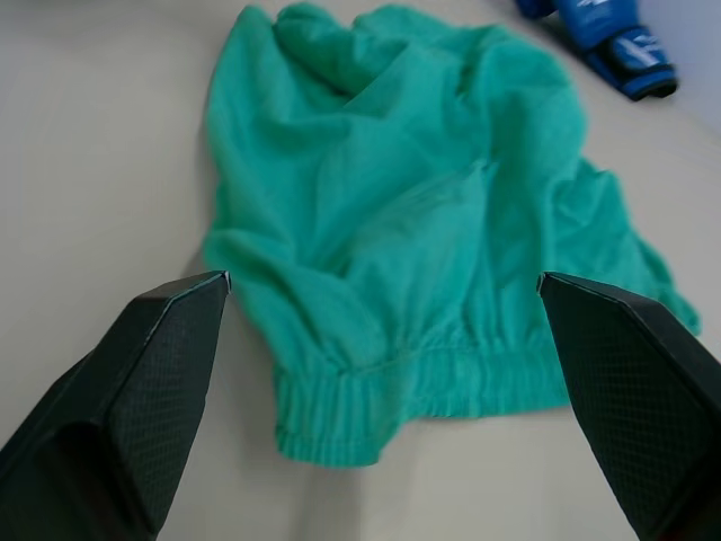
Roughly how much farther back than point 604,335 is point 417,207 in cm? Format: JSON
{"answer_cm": 11.0}
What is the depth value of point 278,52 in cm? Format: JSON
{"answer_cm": 28.0}
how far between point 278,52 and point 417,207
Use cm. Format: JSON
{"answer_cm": 16.4}
